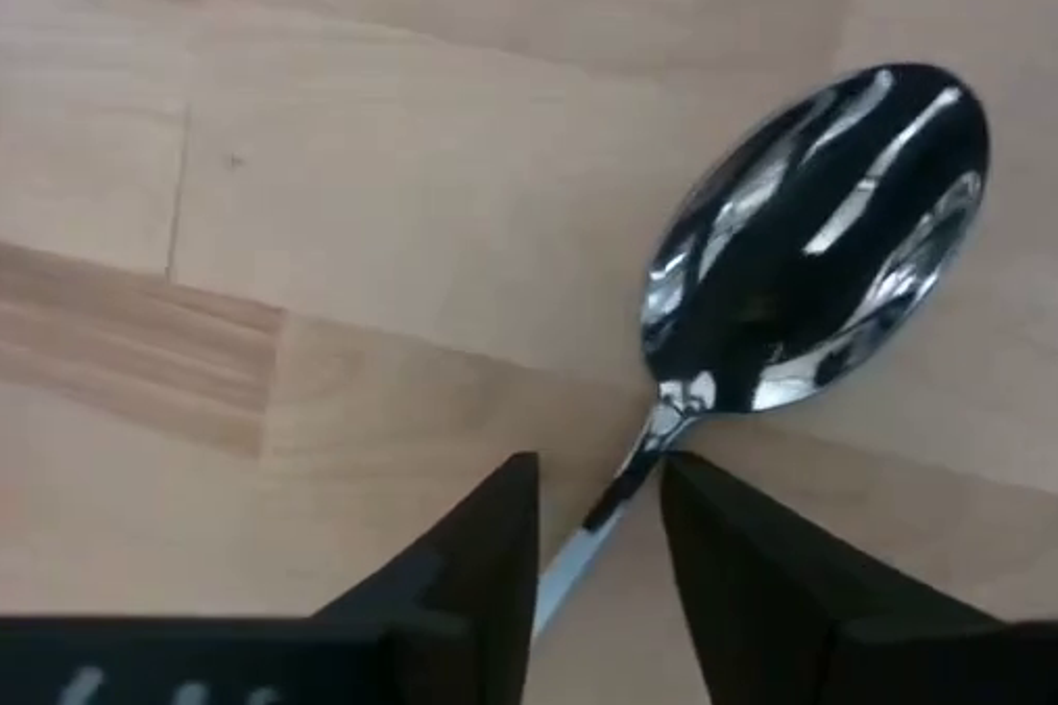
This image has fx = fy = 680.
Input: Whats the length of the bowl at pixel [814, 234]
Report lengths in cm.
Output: 5.9
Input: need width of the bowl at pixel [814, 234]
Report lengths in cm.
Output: 3.5
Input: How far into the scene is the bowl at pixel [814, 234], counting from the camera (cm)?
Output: 9.5
